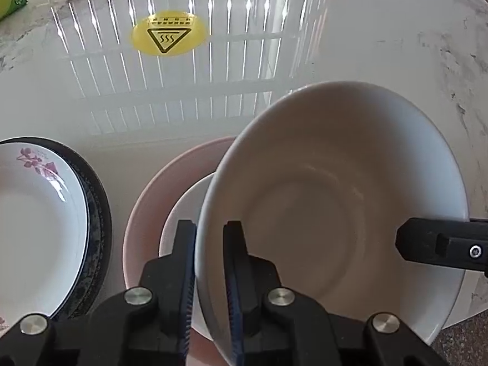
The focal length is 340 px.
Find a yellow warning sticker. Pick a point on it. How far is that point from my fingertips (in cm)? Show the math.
Where the fingertips would meet: at (207, 228), depth ≈ 13.1 cm
Yellow warning sticker: at (168, 34), depth ≈ 42.0 cm
Forward = object depth − fingertip depth = 42.0 − 13.1 = 28.9 cm
Right of the fingertips ≈ -5.0 cm
Down from the fingertips ≈ -16.8 cm
Straight-line distance = √(forward² + right² + down²) = √(28.9² + (-5.0)² + (-16.8)²) = 33.8 cm
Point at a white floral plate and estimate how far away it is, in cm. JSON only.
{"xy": [3, 227], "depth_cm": 25.2}
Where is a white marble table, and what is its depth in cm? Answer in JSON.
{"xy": [325, 22], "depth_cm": 43.8}
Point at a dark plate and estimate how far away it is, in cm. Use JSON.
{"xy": [100, 200], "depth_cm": 25.1}
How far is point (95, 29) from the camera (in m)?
0.43
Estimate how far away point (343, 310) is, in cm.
13.9
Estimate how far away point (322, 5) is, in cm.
46.5
